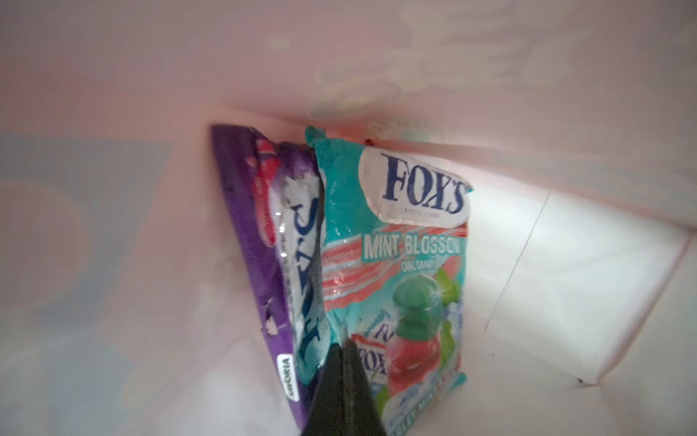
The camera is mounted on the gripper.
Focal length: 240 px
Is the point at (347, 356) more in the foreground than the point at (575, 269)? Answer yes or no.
yes

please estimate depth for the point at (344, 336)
The range from the camera to the point at (344, 336) is 10.9 centimetres.

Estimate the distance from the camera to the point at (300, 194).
Seen from the camera, the point at (300, 194) lies at a depth of 10.1 centimetres.

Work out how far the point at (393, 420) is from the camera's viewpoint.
From the viewpoint of this photo, the point at (393, 420) is 11.8 centimetres away.

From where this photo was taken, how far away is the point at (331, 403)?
In this image, the depth of the point at (331, 403) is roughly 6.6 centimetres.

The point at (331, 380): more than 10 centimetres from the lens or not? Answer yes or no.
no

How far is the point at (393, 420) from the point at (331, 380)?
The point at (331, 380) lies at a distance from the point at (393, 420) of about 7.0 centimetres.

